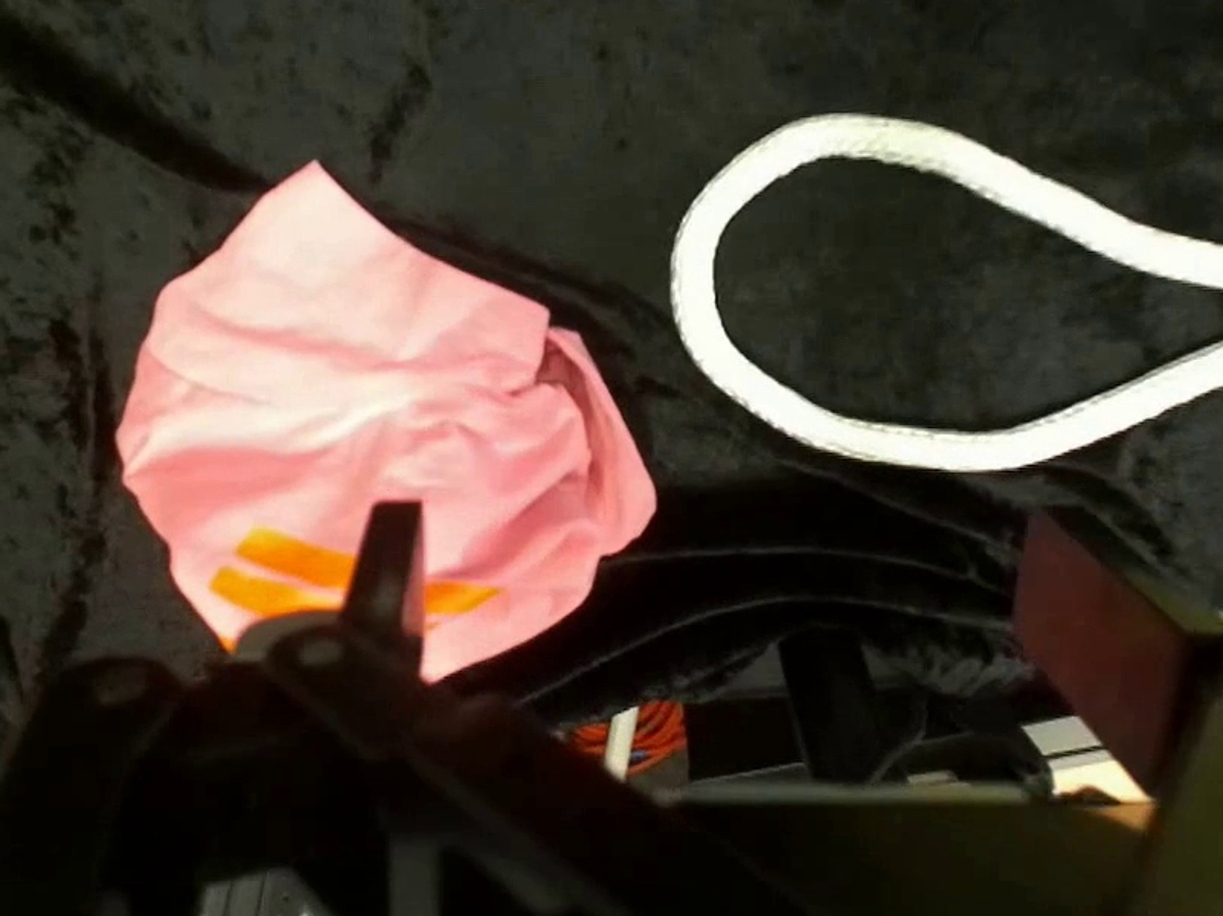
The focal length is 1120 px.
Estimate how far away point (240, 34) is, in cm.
36.6
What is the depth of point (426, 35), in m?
0.361
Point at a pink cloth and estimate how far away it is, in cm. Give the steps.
Pixel: (360, 395)
Edge pixels: (195, 267), (535, 636)
Apparent span = √((535 − 195)² + (636 − 267)²) = 502 px
Real span ≈ 16.6 cm
Depth = focal length × real span ÷ apparent span = 1120 × 16.6 ÷ 502 = 37.0 cm
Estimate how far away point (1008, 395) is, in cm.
38.9
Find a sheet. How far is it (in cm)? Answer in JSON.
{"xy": [450, 32], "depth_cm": 36.0}
